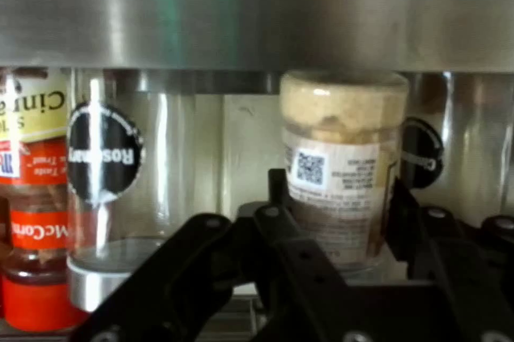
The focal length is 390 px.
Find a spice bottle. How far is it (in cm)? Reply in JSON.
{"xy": [344, 171], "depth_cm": 12.3}
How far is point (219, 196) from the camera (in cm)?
19.6
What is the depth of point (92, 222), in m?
0.12
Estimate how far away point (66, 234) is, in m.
0.15
